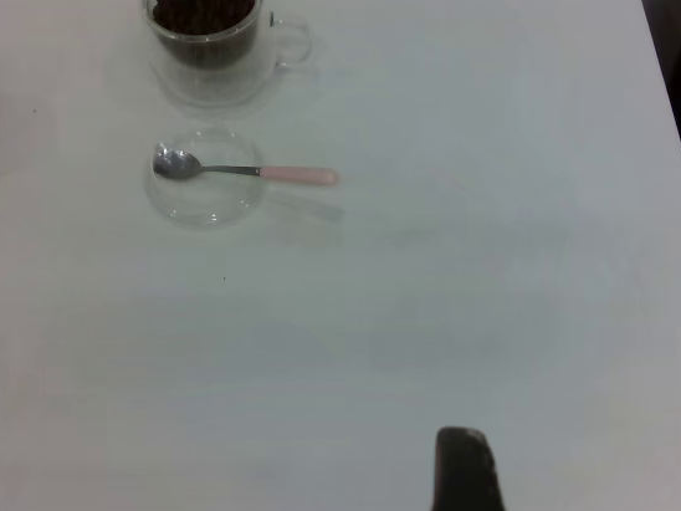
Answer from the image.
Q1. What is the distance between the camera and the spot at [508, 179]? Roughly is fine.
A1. 0.56 m

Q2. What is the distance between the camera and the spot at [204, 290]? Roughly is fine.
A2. 0.51 m

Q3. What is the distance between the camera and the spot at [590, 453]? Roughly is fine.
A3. 0.46 m

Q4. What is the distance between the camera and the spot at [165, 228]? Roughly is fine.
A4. 0.54 m

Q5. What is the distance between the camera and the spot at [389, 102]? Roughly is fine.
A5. 0.59 m

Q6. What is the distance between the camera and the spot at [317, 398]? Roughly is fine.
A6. 0.47 m

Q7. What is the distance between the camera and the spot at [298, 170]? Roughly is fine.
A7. 0.56 m

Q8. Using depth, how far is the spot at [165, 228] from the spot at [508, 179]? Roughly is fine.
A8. 0.25 m

